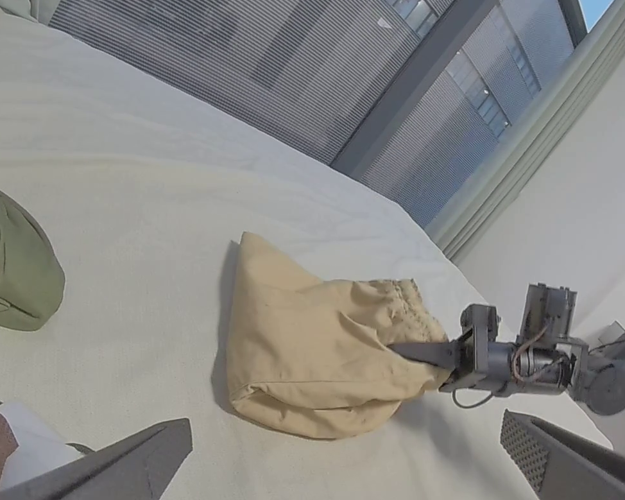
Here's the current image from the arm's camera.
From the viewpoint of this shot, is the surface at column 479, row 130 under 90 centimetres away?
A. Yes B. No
B.
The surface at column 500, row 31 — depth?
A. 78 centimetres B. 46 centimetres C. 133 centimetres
C.
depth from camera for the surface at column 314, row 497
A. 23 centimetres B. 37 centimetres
A.
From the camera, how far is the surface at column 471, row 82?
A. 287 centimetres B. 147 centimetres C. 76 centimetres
B.
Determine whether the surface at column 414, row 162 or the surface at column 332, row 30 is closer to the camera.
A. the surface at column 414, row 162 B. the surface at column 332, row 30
B.
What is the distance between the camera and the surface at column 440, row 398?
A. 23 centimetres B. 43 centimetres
B.
